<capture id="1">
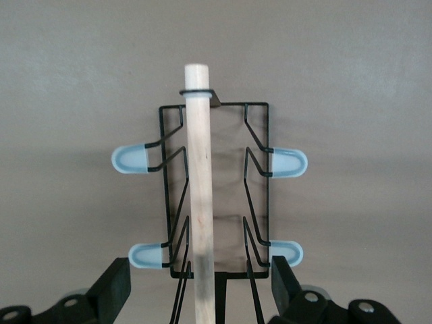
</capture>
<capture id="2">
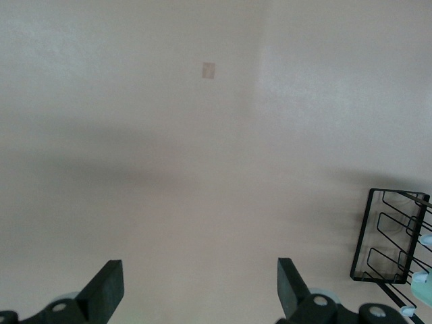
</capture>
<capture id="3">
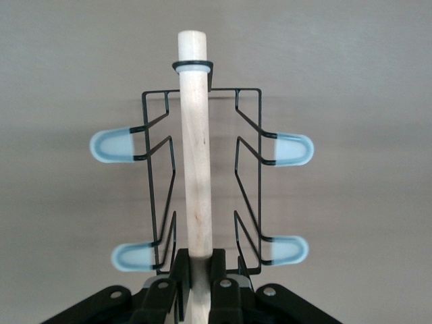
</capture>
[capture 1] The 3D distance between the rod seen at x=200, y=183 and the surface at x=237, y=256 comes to 23.0 cm.
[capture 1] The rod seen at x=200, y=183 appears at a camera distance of 15.4 cm.
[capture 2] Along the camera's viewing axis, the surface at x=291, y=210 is 58.3 cm out.
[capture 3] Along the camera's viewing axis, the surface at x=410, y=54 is 35.0 cm out.
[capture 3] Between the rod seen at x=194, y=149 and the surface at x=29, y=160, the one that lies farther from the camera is the surface at x=29, y=160.
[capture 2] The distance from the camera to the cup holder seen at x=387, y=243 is 60.3 cm.
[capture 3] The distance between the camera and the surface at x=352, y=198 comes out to 40.8 cm.
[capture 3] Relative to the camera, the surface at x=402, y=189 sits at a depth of 40.7 cm.
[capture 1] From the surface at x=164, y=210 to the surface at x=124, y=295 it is 20.2 cm.
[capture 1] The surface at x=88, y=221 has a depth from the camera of 35.2 cm.
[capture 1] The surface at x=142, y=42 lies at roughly 30.6 cm from the camera.
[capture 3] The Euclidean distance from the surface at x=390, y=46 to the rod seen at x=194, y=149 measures 35.6 cm.
